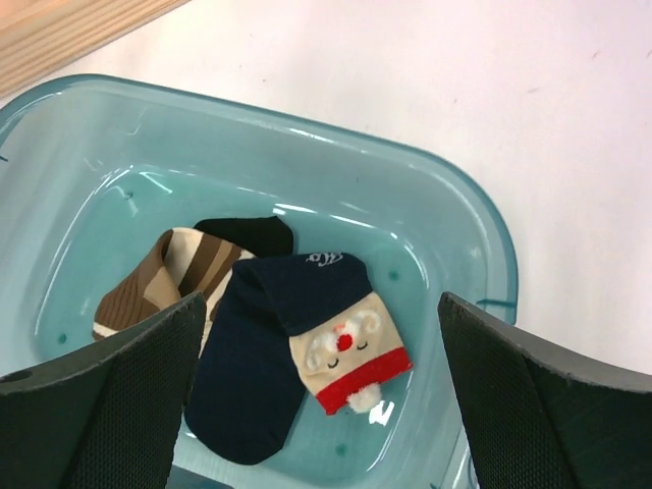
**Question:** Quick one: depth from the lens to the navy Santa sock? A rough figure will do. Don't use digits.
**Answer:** Twenty-six centimetres

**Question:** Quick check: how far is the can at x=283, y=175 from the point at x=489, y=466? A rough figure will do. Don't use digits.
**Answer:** Can not visible

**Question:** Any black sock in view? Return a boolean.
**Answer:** True

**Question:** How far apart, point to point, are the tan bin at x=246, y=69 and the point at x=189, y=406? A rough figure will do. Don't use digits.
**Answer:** Tan bin not found

